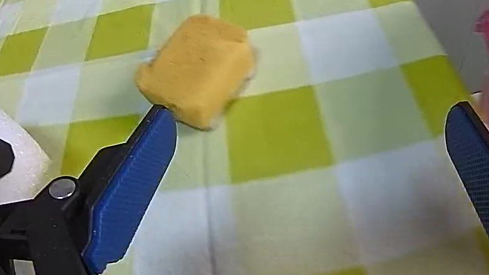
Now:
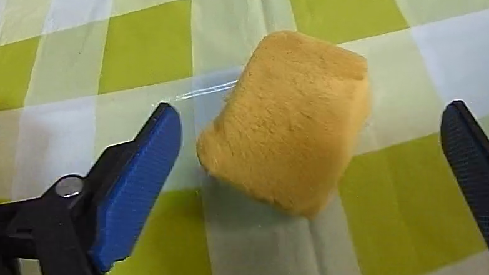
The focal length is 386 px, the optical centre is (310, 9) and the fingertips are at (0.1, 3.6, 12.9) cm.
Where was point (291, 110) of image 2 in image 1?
[193, 55]
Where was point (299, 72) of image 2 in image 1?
[203, 35]
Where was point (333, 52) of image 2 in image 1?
[226, 25]
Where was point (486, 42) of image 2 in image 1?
[353, 31]
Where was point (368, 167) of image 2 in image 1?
[246, 104]
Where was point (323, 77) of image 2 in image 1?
[216, 38]
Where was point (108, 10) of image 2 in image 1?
[97, 10]
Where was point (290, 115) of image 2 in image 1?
[192, 58]
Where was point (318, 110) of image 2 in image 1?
[209, 56]
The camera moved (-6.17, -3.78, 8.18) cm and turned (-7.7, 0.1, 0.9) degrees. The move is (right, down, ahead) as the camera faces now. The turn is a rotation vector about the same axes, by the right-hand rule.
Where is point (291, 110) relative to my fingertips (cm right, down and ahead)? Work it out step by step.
In image 1: (193, 55)
Lens distortion: small
Corrected for the turn = (193, 55) rotated by (7.7, -0.1, -0.9) degrees = (193, 5)
Disparity in y = 5 - 110 = -105 px
Pixels from centre = 5 - 9 = -4 px
Depth = (focal length * move down - pixels from centre * move ahead) / disparity = (386 * (-3.78) - (-4) * 8.18) / (-105) = (-1459.08 - (-32.72)) / (-105) = -1426.36 / (-105) = 13.6 cm
Right of the camera = (x - centre x) * depth / focal length = (291 - 310) * 13.6 / 386 = -0.7 cm
Down from the camera = (y - centre y) * depth / focal length = (110 - 9) * 13.6 / 386 = 3.6 cm
From the fingertips = (right, down, depth) - fingertips = (-0.7, 3.6, 13.6) - (0.1, 3.6, 12.9) = (-0.8, 0.0, 0.7) cm
Would closing now pinch that exact spot? maybe
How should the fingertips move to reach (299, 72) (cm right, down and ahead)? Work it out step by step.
In image 1: (203, 35)
Lens distortion: small
Corrected for the turn = (203, 35) rotated by (7.7, -0.1, -0.9) degrees = (202, -15)
Disparity in x = 202 - 299 = -97 px
Pixels from centre = 202 - 310 = -108 px
Depth = (focal length * move right - pixels from centre * move ahead) / disparity = (386 * (-6.17) - (-108) * 8.18) / (-97) = (-2381.62 - (-883.44)) / (-97) = -1498.18 / (-97) = 15.4 cm
Right of the camera = (x - centre x) * depth / focal length = (299 - 310) * 15.4 / 386 = -0.4 cm
Down from the camera = (y - centre y) * depth / focal length = (72 - 9) * 15.4 / 386 = 2.5 cm
From the fingertips = (right, down, depth) - fingertips = (-0.4, 2.5, 15.4) - (0.1, 3.6, 12.9) = (-0.5, -1.1, 2.5) cm
Would closing now pinch that exact spot? no
